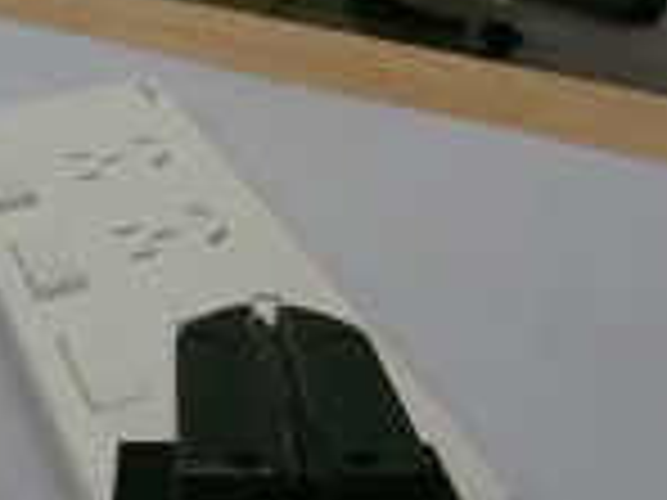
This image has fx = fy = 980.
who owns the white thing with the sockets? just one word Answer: unknown
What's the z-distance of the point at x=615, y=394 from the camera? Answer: 0.284 metres
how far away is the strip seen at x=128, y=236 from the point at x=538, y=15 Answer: 1.900 metres
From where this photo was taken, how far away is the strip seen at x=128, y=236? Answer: 0.279 metres
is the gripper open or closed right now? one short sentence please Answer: the gripper looks closed, or very nearly so.
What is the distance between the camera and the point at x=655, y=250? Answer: 0.340 metres
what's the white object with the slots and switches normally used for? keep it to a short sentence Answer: it's normally used for plugging in electrical devices to give them power.
